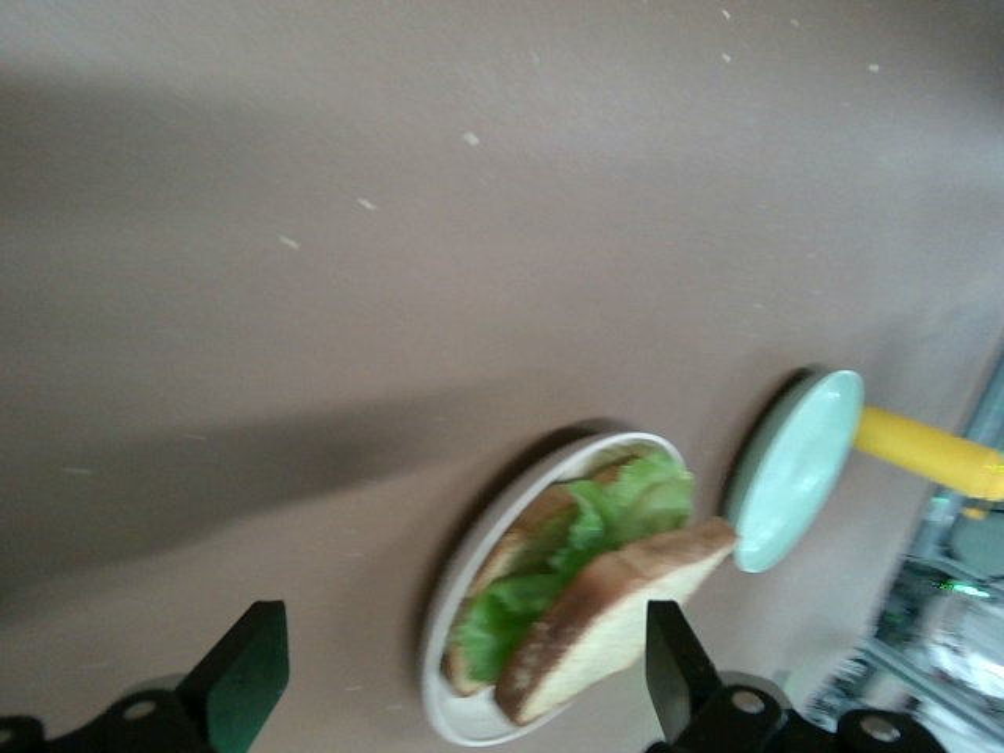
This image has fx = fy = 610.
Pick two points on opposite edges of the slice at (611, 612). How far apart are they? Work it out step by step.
Physical size: about 12.1 cm
Edges: (512, 721), (689, 528)
Size in the image = sqrt((689 - 512)^2 + (721 - 528)^2) = 262 px
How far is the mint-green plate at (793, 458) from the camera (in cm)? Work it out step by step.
Physical size: about 19.1 cm
Edges: (739, 567), (837, 371)
Size in the image = sqrt((837 - 739)^2 + (567 - 371)^2) = 219 px
Depth = focal length * physical size / size in the image = 610 * 19.1 / 219 = 53.2 cm
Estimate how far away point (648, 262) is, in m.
0.32
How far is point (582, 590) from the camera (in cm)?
25.3
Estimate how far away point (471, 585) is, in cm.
27.7
